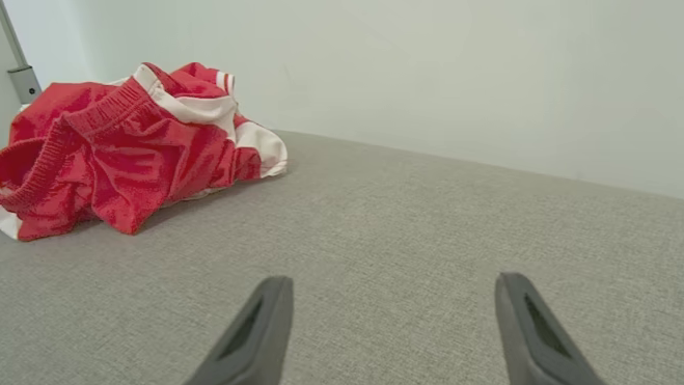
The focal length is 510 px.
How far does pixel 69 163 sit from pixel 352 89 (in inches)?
17.49

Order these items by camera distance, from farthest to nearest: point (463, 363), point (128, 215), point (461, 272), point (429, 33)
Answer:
point (429, 33) → point (128, 215) → point (461, 272) → point (463, 363)

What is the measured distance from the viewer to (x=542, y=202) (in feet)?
1.207

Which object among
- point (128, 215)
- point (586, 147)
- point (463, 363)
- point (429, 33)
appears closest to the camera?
point (463, 363)

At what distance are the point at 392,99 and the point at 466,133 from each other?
0.120m

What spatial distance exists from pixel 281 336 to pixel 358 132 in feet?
2.320

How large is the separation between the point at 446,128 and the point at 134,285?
1.552 feet

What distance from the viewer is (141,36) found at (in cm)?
105.4

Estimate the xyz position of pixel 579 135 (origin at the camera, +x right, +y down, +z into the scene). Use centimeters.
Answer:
(27.8, -6.9, 57.9)

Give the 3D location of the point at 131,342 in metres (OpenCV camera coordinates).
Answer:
(-0.117, 0.084, 0.288)

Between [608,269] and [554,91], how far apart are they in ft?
1.182

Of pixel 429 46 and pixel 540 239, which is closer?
pixel 540 239

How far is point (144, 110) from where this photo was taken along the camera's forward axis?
0.384m

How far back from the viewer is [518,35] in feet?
1.939

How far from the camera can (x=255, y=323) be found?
0.096m

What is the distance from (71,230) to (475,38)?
1.562ft

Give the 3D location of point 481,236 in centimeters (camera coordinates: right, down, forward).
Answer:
(9.2, 2.8, 32.7)

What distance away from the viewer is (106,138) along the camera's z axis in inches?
15.22

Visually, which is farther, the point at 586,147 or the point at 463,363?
the point at 586,147

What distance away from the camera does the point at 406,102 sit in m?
0.722

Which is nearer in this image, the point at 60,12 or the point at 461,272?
the point at 461,272

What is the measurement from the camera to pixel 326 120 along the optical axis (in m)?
0.832

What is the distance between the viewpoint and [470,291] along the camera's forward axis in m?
0.273
